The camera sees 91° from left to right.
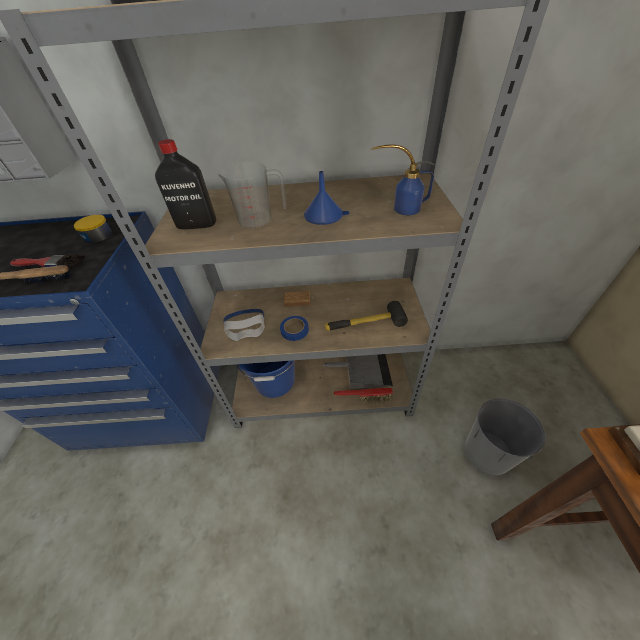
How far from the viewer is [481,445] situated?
1265 millimetres

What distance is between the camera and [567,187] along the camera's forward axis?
1.169 meters

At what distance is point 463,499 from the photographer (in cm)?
130.3

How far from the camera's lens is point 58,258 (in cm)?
95.7

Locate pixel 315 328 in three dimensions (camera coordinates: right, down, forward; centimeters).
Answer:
(-1.8, 3.4, 125.2)

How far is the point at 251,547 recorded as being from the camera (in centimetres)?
123.2

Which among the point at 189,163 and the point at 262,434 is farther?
the point at 262,434

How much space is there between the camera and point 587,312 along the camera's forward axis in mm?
1668

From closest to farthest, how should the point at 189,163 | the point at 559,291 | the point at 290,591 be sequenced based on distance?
the point at 189,163, the point at 290,591, the point at 559,291

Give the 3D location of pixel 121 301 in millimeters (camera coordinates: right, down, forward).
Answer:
(-622, -58, 984)

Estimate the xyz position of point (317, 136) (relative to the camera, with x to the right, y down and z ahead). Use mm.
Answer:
(-8, -591, 1011)

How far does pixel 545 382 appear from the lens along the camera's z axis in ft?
5.429

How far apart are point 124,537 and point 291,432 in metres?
0.783

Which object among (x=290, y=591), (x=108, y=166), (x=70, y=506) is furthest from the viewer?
(x=70, y=506)

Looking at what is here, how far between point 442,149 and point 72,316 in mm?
1241

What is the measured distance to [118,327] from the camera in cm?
96.1

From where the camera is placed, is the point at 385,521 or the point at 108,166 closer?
the point at 108,166

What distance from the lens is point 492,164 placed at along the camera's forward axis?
0.706m

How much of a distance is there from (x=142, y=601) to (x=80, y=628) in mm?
207

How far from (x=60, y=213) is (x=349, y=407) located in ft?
4.637

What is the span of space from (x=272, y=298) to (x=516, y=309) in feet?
4.111

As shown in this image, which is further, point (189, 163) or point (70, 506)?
point (70, 506)

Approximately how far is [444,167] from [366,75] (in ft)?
1.303
